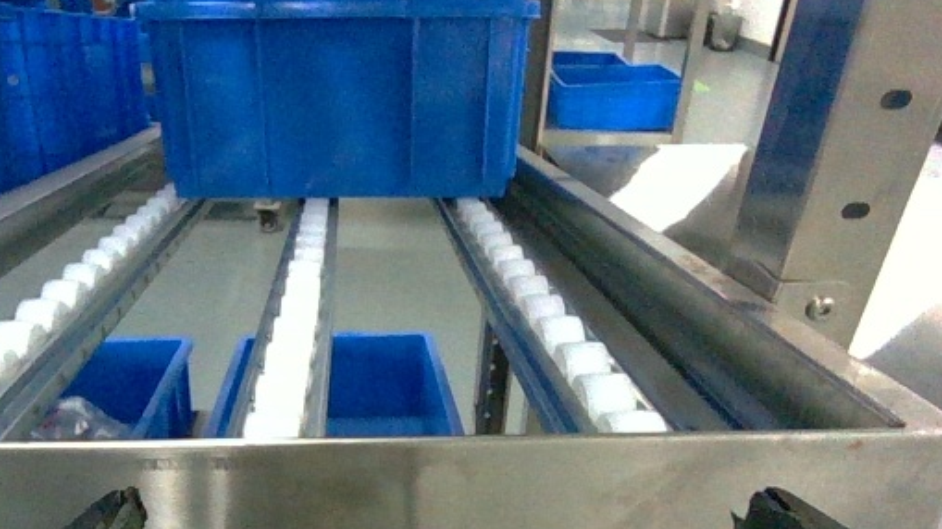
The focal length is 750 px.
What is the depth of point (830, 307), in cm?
34.6
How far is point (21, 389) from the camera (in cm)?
36.9
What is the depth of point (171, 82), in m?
0.65
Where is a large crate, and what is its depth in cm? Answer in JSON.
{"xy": [317, 100], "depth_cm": 65.0}
